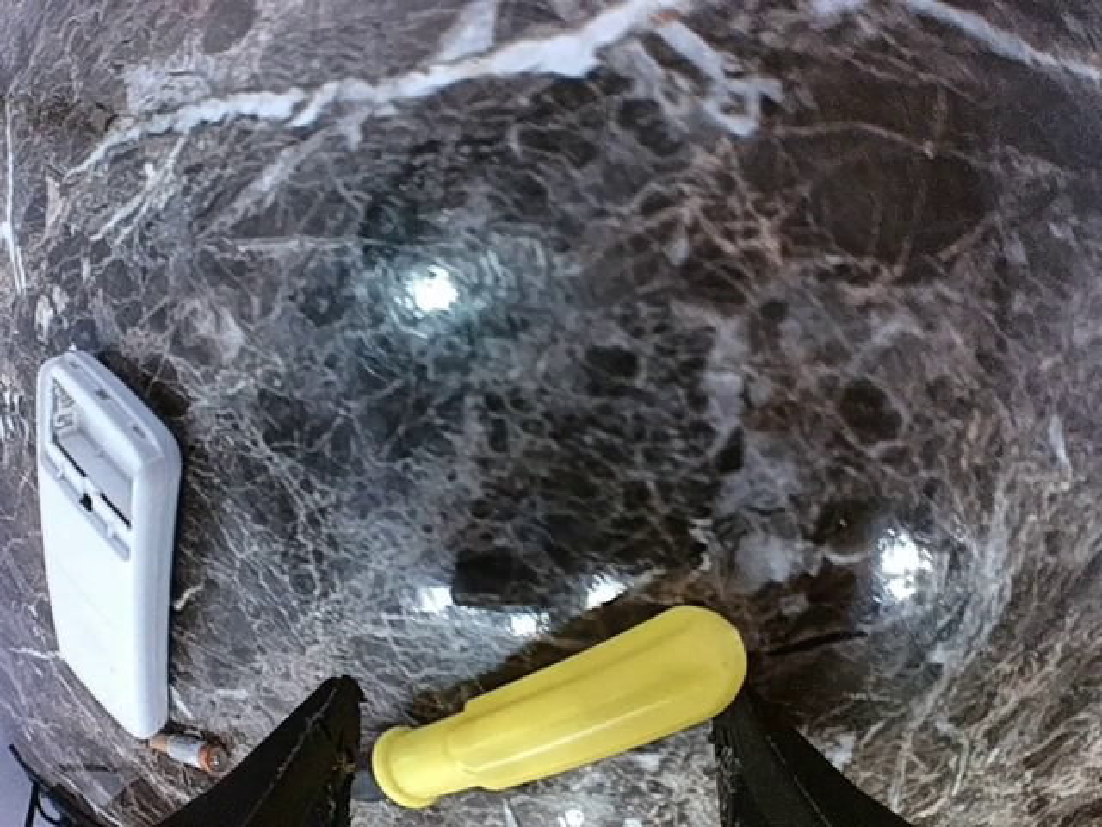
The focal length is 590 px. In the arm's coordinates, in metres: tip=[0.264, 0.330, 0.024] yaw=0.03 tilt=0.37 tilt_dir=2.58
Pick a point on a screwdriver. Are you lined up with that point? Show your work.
Screwdriver: pixel (586, 698)
Spot straight below the gripper: (536, 714)
Offset right in the picture ≈ 0.009 m
Offset up in the picture ≈ 0.008 m
Picture right, in the arm's axes = (cos(yaw), sin(yaw)) = (cos(0.03), sin(0.03)) = (1.000, 0.030)
Picture up, in the arm's axes = (-sin(yaw), cos(yaw)) = (-0.030, 1.000)
Move = offset right * picture right + offset up * picture up = 0.009 * (1.000, 0.030) + 0.008 * (-0.030, 1.000) = (0.009, 0.008) m
Target = tip + move = (0.264, 0.330) + (0.009, 0.008) = (0.273, 0.338) m
Distance to move = sqrt(0.009^2 + 0.008^2) = 0.012 m
Lined up (within 0.02 m)? 0.012 < 0.02, so yes
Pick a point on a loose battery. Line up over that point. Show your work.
Loose battery: pixel (186, 748)
Spot straight below the gripper: (536, 714)
Offset right in the picture ≈ -0.131 m
Offset up in the picture ≈ -0.077 m
Picture right, in the arm's axes = (cos(yaw), sin(yaw)) = (cos(0.03), sin(0.03)) = (1.000, 0.030)
Picture up, in the arm's axes = (-sin(yaw), cos(yaw)) = (-0.030, 1.000)
Move = offset right * picture right + offset up * picture up = -0.131 * (1.000, 0.030) + (-0.077) * (-0.030, 1.000) = (-0.129, -0.081) m
Target = tip + move = (0.264, 0.330) + (-0.129, -0.081) = (0.135, 0.249) m
Distance to move = sqrt((-0.129)^2 + (-0.081)^2) = 0.152 m
Lined up before moving (within 0.02 m)? 0.152 >= 0.02, so no
